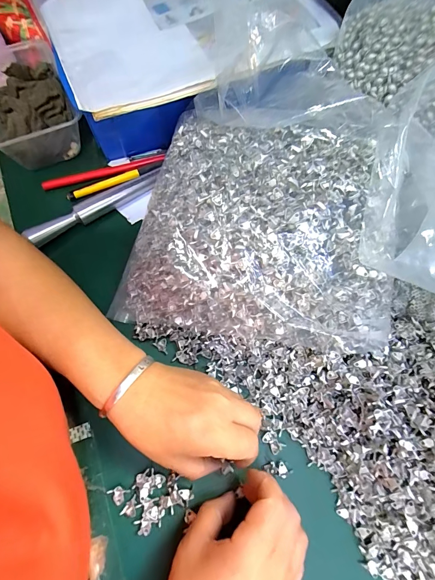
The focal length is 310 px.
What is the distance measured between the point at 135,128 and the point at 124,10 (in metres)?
0.129

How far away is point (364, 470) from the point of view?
0.824 ft

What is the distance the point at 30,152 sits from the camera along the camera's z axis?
377 mm

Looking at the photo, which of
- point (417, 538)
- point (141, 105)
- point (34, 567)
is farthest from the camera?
point (141, 105)

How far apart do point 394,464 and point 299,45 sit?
1.303 ft

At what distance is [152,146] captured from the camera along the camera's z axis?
1.347 ft

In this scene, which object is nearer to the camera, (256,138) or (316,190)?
(316,190)

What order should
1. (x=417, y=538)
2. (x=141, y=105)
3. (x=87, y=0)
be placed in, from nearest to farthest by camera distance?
(x=417, y=538), (x=141, y=105), (x=87, y=0)

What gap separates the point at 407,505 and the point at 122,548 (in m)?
0.230

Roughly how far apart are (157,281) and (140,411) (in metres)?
0.123

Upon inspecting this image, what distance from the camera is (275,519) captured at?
20.8 cm

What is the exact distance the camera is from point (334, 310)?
26.3 cm

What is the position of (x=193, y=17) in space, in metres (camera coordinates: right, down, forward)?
(-0.027, -0.315, 0.362)

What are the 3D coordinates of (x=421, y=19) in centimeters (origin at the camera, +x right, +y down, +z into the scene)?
(17.5, -23.3, 26.9)

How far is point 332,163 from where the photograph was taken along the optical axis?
0.849ft

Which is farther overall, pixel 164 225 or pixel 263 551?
pixel 164 225

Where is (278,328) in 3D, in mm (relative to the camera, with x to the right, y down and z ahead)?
(53, 33, 272)

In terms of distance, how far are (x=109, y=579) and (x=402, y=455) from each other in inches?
9.82

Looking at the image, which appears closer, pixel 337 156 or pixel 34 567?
pixel 34 567

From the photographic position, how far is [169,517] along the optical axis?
261 millimetres

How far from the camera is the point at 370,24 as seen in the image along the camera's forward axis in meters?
0.283

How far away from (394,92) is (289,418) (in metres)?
0.306

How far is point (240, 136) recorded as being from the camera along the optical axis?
298mm
